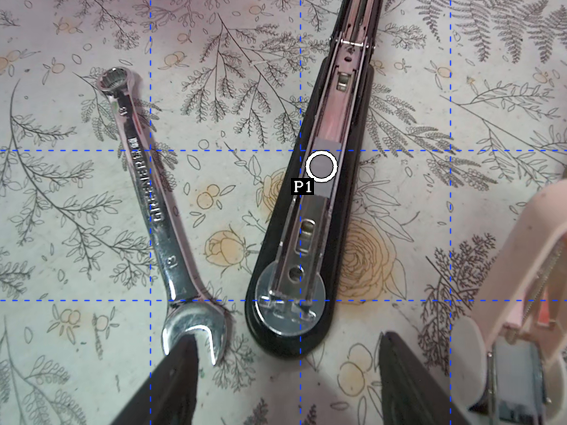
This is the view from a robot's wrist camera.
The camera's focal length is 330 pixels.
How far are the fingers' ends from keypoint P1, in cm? 7
